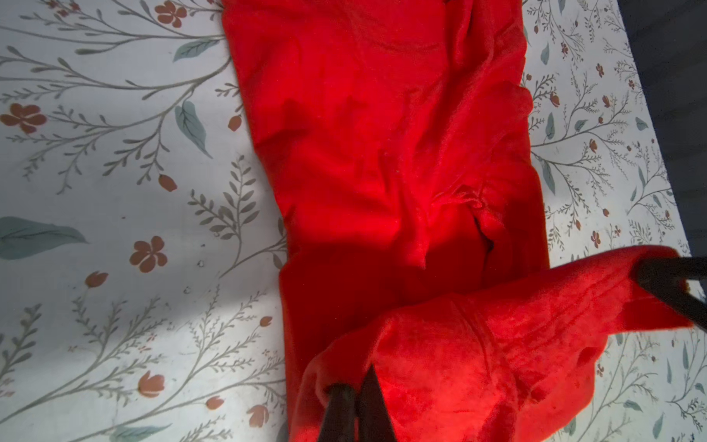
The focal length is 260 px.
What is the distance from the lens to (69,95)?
0.133 meters

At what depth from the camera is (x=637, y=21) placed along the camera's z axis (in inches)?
15.84

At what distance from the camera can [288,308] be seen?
0.145 m

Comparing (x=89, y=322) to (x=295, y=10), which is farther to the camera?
(x=295, y=10)

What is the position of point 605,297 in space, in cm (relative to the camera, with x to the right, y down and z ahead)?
(15.1, 4.3, 15.4)

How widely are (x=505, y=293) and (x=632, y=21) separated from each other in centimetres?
54.1

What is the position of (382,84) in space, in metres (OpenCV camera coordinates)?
(0.021, -0.090, 0.184)

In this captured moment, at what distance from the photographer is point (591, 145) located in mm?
304

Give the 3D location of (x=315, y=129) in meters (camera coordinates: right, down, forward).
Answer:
(-0.023, -0.053, 0.163)

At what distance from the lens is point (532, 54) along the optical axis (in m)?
0.286

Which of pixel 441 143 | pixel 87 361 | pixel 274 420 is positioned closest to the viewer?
pixel 87 361

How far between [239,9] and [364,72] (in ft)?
0.266

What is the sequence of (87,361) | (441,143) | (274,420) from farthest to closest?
1. (441,143)
2. (274,420)
3. (87,361)

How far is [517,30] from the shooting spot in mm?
217

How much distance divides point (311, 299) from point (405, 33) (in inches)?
7.81

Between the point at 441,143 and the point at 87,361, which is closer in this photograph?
the point at 87,361

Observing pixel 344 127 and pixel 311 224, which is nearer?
pixel 311 224

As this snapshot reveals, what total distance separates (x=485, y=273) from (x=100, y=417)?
23.6 cm

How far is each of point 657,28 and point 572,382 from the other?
52.0cm

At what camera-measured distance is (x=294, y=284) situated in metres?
0.146

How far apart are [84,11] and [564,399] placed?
14.34 inches

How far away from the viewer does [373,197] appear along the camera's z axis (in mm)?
168

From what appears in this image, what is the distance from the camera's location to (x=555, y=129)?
28.3 cm
